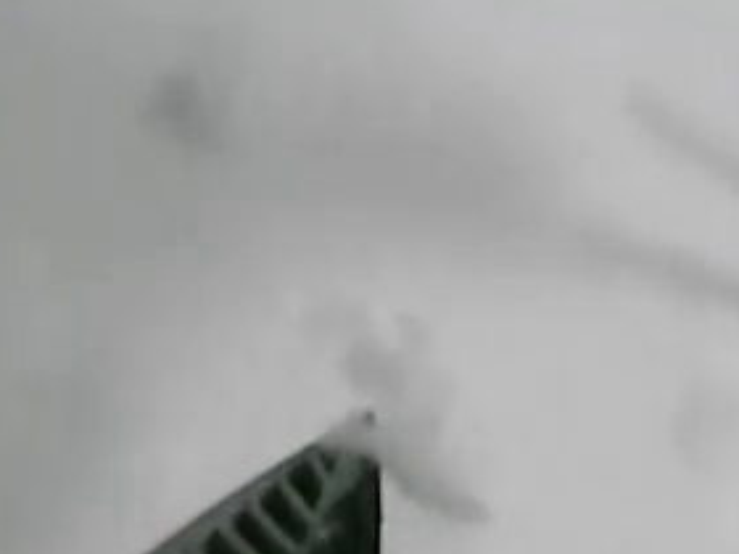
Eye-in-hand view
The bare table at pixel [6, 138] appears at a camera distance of 15.0cm.
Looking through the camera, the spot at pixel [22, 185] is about 15.1cm away.
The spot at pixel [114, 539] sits 15.7cm from the camera.
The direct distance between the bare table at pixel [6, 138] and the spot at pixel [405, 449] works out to 6.5cm.
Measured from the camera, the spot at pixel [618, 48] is 16.4cm away.
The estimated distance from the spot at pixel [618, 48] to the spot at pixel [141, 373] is 7.8cm.
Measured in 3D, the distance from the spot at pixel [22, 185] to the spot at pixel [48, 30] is 2.0cm.
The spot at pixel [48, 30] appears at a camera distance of 14.9cm.
